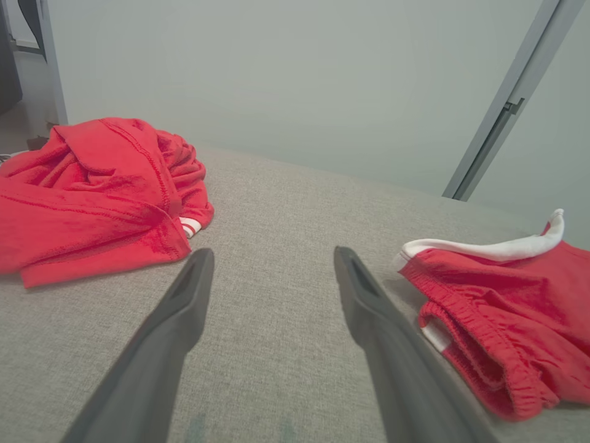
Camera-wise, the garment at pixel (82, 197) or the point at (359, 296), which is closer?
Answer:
The point at (359, 296)
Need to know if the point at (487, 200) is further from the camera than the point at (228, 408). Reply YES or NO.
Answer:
YES
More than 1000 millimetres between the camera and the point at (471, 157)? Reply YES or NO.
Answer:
NO
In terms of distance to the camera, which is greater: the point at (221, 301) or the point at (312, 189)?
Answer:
The point at (312, 189)
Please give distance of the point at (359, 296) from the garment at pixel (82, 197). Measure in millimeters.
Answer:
217 millimetres
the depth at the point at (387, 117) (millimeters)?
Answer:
673 millimetres
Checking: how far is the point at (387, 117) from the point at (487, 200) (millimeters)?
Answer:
340 millimetres
